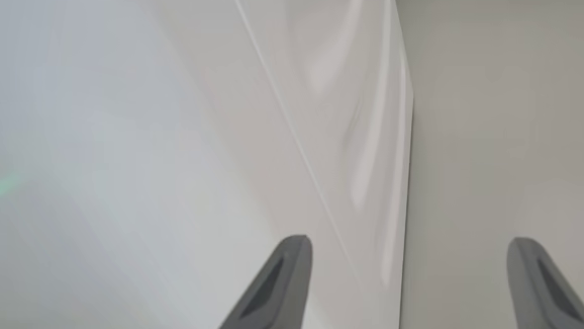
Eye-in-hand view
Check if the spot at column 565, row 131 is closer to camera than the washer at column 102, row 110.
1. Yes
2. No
2
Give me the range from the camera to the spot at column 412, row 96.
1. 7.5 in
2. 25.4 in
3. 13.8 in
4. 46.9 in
2
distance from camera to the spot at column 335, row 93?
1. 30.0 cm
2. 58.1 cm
1
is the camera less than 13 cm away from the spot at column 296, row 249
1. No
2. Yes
2
